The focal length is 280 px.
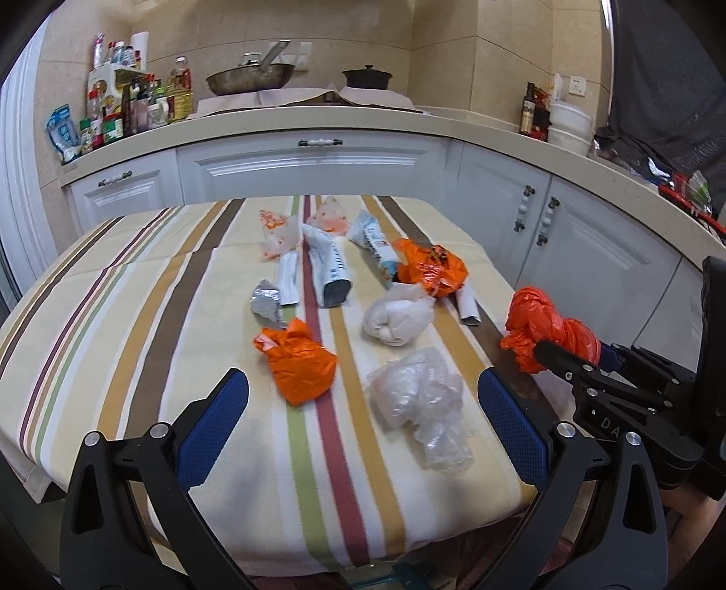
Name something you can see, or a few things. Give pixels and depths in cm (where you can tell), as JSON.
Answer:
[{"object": "printed orange bag", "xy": [430, 268], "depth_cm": 24.1}, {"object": "silver foil wrapper", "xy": [265, 304], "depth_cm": 21.9}, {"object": "clear plastic bag", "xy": [420, 399]}, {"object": "crumpled orange bag", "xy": [296, 358], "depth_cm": 15.8}]

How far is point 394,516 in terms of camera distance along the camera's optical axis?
0.11 meters

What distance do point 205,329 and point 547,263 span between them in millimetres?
661

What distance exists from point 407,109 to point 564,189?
518mm

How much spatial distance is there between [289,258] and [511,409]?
0.26 meters

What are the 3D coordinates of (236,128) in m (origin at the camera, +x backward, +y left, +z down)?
(-0.556, 0.319, -0.411)

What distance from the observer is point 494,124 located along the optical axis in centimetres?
82.6

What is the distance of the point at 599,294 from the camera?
420 mm

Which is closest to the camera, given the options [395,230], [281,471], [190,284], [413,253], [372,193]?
[281,471]

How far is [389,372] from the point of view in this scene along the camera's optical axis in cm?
15.8

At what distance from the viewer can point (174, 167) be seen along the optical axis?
0.55 m

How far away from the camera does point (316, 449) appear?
0.478 ft

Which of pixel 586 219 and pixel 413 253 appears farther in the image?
pixel 586 219

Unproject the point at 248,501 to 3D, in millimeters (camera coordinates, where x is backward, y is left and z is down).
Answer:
(-112, 64, 114)

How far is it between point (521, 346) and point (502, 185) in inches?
23.99

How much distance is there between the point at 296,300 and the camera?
0.812ft

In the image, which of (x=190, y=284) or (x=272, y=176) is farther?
(x=272, y=176)

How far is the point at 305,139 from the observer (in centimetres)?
64.7
